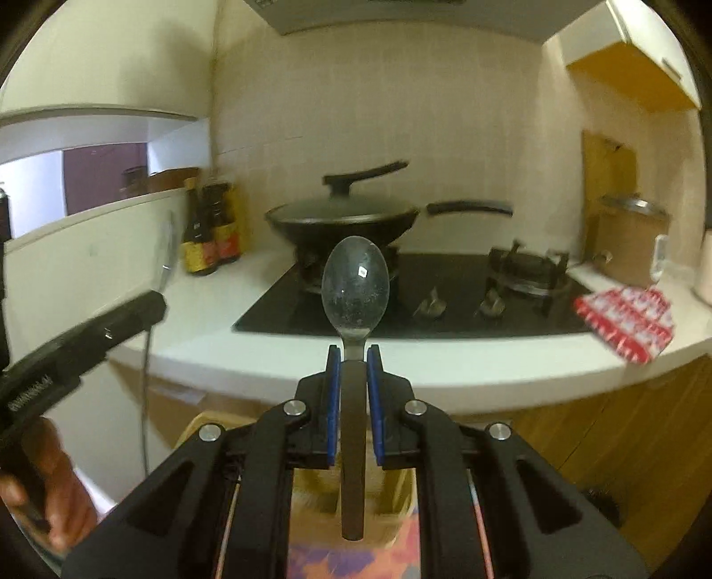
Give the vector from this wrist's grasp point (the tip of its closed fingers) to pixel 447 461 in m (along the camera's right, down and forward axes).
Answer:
(0.022, 0.006, -0.074)

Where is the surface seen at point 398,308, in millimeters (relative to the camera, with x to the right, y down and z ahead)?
(72, 30, 446)

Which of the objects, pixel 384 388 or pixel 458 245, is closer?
pixel 384 388

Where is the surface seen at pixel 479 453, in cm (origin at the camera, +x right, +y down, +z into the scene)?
(3.6, 4.7, 6.3)

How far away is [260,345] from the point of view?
37.1cm

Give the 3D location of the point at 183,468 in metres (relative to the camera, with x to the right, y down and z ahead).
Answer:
(-0.044, 0.046, 0.049)

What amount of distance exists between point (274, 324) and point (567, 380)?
0.435 m

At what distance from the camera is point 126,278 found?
18.84 inches

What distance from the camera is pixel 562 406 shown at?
298 mm

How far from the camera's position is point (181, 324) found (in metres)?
0.434

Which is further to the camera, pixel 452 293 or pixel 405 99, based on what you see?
pixel 405 99

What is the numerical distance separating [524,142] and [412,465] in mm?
922

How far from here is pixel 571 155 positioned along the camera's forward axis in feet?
2.011

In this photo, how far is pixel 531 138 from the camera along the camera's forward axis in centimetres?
62.7

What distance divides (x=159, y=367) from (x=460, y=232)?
33.09 inches

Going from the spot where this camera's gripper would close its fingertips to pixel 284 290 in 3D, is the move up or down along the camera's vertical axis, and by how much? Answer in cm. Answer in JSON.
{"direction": "up", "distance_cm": 3.5}

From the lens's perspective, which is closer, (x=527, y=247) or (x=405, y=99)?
(x=405, y=99)

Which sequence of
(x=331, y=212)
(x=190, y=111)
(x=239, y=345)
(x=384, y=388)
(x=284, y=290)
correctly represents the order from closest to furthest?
1. (x=384, y=388)
2. (x=239, y=345)
3. (x=331, y=212)
4. (x=284, y=290)
5. (x=190, y=111)

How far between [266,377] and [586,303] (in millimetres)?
531

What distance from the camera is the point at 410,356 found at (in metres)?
0.335

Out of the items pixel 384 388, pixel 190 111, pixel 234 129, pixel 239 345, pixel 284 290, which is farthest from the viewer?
pixel 234 129

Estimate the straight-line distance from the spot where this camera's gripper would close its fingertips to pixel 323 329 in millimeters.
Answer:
276

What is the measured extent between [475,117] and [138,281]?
1.027 m

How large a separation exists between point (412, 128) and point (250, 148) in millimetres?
517

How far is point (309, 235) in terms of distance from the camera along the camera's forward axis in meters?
0.464

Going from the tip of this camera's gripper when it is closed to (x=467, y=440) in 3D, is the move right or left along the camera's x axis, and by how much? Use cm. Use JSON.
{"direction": "right", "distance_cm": 3.3}

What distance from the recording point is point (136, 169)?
22.62 inches
